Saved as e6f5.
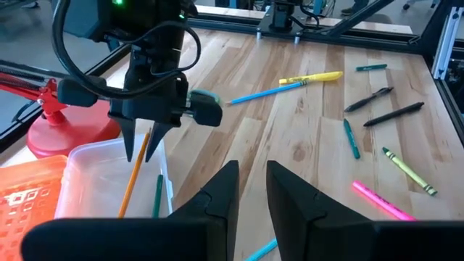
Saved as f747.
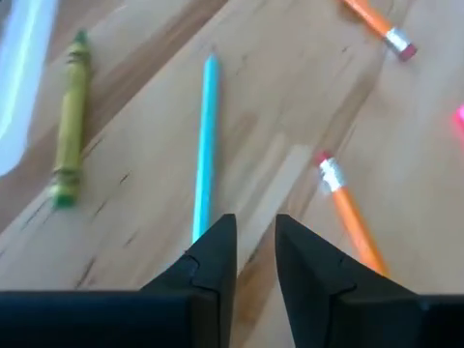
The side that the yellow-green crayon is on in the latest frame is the left.
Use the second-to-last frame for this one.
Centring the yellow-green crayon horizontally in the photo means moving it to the left.
